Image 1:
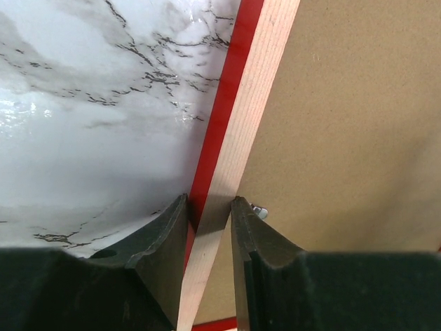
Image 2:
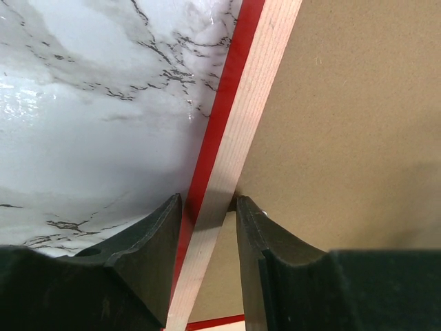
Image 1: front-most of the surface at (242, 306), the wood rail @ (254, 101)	the surface at (242, 306)
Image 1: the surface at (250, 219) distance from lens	10.4 centimetres
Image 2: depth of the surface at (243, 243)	10.8 centimetres
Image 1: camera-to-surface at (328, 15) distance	13.1 centimetres
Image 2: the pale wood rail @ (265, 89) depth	12.7 centimetres
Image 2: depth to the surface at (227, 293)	20.6 centimetres
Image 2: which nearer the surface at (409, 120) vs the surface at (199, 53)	the surface at (199, 53)
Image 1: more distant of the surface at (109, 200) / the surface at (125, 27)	the surface at (109, 200)
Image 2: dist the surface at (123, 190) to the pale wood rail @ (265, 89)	8.5 centimetres
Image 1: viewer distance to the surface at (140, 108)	12.1 centimetres
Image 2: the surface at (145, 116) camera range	12.3 centimetres
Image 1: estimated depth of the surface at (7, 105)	10.2 centimetres
